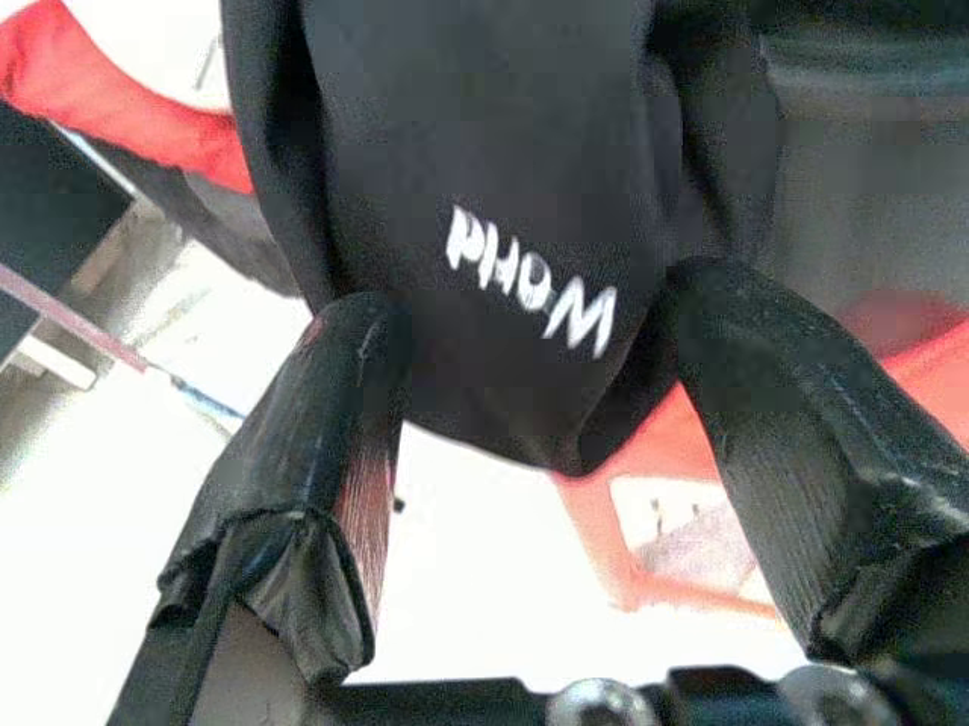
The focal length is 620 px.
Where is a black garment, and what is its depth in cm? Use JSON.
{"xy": [506, 167], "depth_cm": 9.1}
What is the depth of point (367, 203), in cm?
10.9
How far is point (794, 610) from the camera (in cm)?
6.8
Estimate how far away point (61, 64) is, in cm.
70.7
